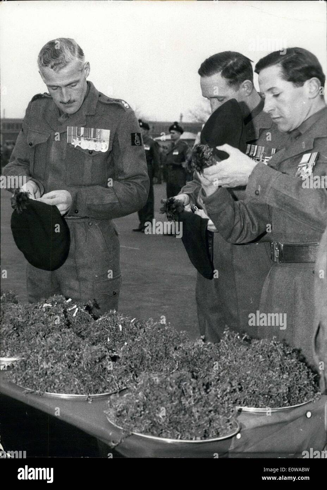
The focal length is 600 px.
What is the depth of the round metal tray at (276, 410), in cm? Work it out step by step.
Endpoints: (236, 408), (313, 401)
Actual size ≈ 23.8 cm
Apparent size = √((313 - 236)² + (408 - 401)²) = 77 px
Distance from the camera = focal length · actual size / apparent size = 600 · 23.8 / 77 = 185.5 cm
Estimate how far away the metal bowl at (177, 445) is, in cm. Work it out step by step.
Endpoints: (114, 447), (237, 434)
Actual size ≈ 35.9 cm
Apparent size = √((237 - 114)² + (447 - 434)²) = 124 px
Distance from the camera = focal length · actual size / apparent size = 600 · 35.9 / 124 = 173.7 cm
